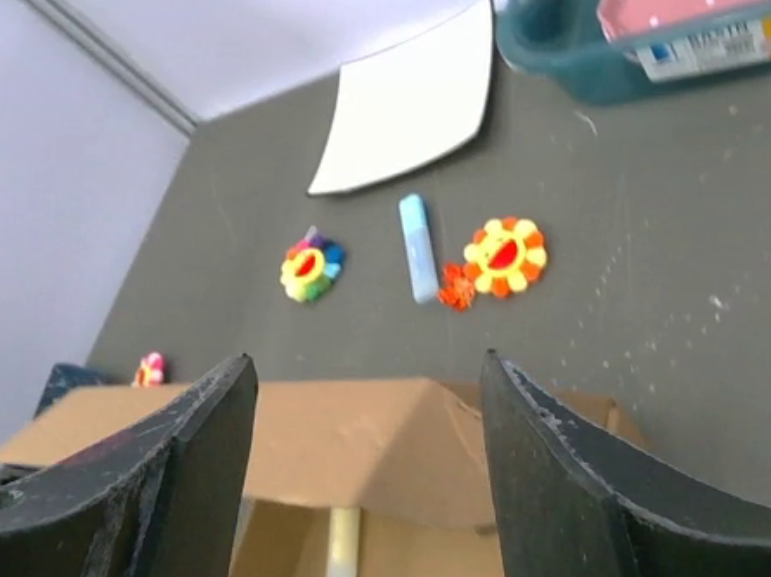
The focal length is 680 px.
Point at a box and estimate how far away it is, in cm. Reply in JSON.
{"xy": [387, 447], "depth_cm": 22.1}
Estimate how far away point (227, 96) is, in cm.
104.4
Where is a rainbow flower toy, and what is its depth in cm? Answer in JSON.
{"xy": [312, 260], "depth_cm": 68.8}
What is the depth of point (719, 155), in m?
0.49
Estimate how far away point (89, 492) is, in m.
0.08
